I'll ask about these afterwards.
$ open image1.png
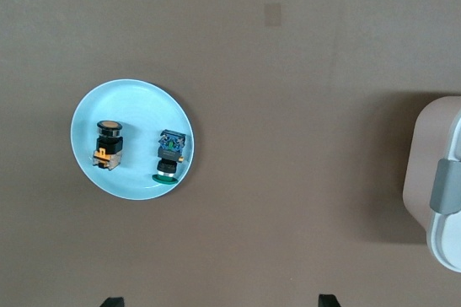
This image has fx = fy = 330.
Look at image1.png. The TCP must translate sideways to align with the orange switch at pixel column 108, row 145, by 7.4 inches left.
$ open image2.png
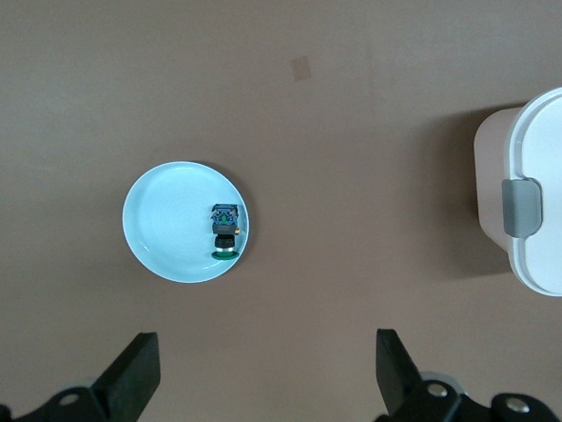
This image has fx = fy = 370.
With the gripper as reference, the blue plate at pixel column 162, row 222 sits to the left.
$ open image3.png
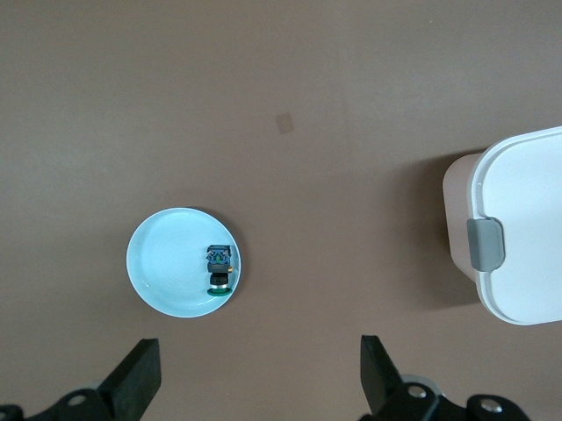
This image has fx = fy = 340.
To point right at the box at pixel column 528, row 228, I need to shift 11.7 inches right and 1.0 inches up.
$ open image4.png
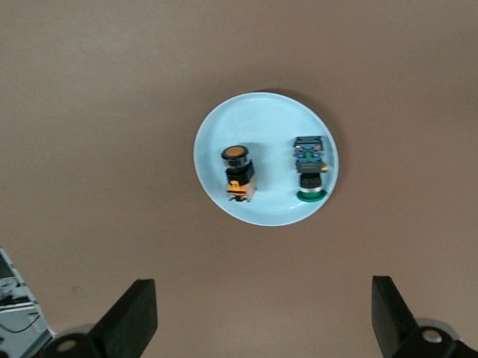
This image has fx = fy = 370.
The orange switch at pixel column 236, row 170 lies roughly 11.7 inches from the fingertips.
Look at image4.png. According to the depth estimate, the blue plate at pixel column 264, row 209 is 19.8 inches from the camera.
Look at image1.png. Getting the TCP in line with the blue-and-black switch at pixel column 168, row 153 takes 4.1 inches left and 2.8 inches up.
